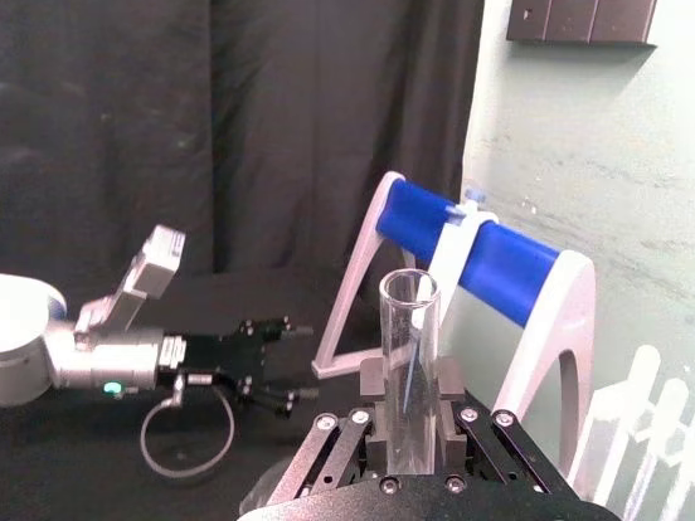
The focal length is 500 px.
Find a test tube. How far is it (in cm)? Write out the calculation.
Position in the image: (411, 295)
Edges: (384, 371), (435, 371)
Span in the image = 435 − 384 = 51 px
Actual span ≈ 1.4 cm
Depth = focal length × actual span / span in the image = 500 × 1.4 / 51 = 13.7 cm
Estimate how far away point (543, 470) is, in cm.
11.8
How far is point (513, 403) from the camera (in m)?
0.396
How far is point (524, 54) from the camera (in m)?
0.902
